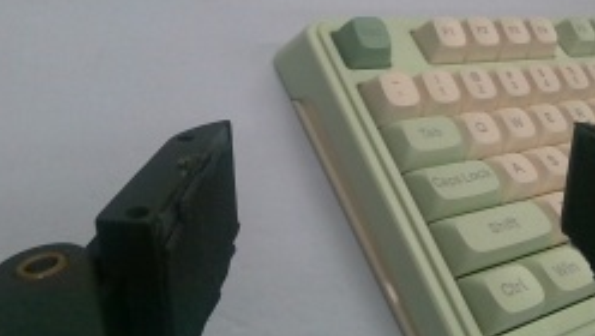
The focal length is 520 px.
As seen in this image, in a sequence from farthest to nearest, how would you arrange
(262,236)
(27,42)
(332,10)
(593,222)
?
(332,10) → (27,42) → (262,236) → (593,222)

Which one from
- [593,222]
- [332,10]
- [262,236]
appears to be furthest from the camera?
[332,10]

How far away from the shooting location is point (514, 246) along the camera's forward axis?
15.6 centimetres

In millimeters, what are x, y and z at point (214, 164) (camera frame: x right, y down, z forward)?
(-14, -1, 91)

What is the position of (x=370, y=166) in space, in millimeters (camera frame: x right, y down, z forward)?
(24, 0, 169)

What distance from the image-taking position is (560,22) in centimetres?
24.3

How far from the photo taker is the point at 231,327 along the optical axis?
5.94 inches

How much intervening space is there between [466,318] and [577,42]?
16.1 cm

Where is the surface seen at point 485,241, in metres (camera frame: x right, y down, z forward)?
(0.057, 0.022, 0.152)

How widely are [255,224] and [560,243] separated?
10.2cm

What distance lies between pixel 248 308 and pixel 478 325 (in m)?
0.066

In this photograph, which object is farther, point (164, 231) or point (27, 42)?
point (27, 42)

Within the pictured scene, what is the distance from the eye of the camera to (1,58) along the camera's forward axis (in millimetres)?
192

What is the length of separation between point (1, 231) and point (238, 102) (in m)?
0.091

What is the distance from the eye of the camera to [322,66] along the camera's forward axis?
7.45 inches

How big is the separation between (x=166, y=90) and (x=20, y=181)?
6.0 cm

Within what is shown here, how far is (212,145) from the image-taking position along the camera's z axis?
94 millimetres

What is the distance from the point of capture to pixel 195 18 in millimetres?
231

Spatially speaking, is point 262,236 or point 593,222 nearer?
point 593,222

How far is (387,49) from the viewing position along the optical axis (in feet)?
0.625

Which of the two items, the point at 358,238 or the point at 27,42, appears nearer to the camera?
the point at 358,238

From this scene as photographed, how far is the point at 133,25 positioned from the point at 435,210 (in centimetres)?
14.4

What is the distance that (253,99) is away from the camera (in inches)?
8.26
